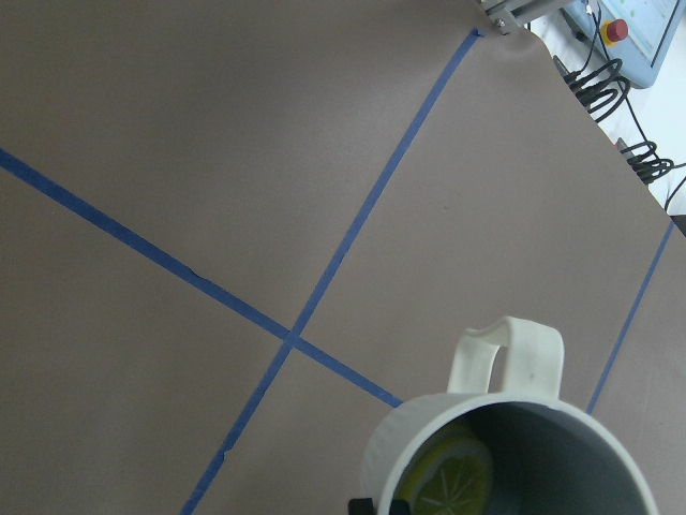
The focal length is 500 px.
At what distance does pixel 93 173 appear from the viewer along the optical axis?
1.127ft

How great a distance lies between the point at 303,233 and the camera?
0.419 m

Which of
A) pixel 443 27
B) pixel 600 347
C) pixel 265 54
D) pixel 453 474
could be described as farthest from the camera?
pixel 600 347

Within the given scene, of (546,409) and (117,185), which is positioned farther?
(117,185)

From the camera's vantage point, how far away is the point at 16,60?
1.049ft

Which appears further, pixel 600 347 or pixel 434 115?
pixel 600 347

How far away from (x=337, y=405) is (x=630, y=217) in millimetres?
450

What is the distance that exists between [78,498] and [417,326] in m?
0.306

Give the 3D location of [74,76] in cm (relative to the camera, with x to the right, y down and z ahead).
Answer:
(-18.2, -12.4, 33.6)

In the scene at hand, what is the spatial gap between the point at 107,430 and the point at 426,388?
28.3 centimetres

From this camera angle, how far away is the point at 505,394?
184 mm

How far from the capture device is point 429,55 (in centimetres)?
47.1

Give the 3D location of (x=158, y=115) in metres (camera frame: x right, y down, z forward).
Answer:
(-0.134, -0.105, 0.362)

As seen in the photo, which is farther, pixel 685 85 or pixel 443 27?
pixel 685 85

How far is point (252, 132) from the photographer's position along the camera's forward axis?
0.395 metres

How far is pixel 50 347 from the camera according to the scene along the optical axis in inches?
13.21

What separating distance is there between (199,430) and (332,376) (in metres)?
0.118

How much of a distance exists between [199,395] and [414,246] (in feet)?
0.758

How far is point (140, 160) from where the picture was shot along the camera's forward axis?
0.358 meters

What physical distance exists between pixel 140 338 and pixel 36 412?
0.080 metres

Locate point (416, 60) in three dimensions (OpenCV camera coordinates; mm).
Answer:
(68, -186, 464)

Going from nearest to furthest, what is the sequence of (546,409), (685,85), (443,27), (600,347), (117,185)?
(546,409), (117,185), (443,27), (600,347), (685,85)

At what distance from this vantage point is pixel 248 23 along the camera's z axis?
1.277ft
